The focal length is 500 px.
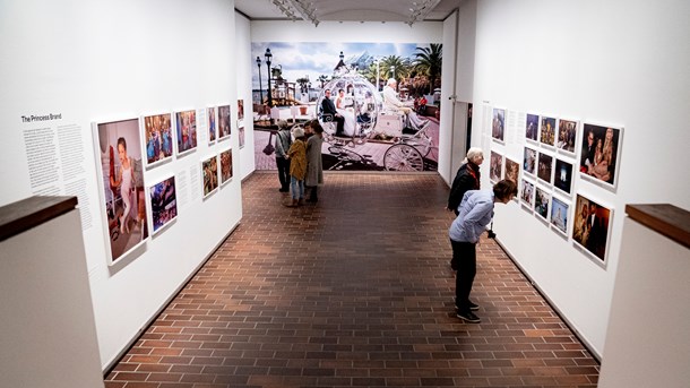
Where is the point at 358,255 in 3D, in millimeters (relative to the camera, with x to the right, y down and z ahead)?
(229, 1073, 8703)

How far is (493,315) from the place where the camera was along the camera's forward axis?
6391 mm

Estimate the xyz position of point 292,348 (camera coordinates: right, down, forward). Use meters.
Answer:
(-0.59, 1.73, 5.54)

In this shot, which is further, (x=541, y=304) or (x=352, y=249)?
(x=352, y=249)

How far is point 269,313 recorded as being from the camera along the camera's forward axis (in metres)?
6.42

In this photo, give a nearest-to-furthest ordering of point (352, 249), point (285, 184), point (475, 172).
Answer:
point (475, 172) → point (352, 249) → point (285, 184)

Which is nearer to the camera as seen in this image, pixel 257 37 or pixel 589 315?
pixel 589 315

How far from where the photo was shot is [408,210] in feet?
38.8

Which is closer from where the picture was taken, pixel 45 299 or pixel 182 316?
pixel 45 299

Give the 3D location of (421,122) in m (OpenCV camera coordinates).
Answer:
(2.58, -2.41, 16.77)

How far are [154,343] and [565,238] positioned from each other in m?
5.07

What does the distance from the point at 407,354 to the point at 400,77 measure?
1246cm

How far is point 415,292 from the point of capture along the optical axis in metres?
7.11

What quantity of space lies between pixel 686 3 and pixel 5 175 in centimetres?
537

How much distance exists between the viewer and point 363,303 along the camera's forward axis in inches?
265

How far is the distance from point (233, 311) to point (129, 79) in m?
3.12

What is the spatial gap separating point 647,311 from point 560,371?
252 cm

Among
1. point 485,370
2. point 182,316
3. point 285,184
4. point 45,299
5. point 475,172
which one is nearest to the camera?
point 45,299

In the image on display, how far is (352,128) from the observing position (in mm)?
16969

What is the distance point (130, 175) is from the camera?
5.49 metres

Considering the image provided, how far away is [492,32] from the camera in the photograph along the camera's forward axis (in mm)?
9633

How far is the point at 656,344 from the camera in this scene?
2799 mm

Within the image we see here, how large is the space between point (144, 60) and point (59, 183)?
219 cm
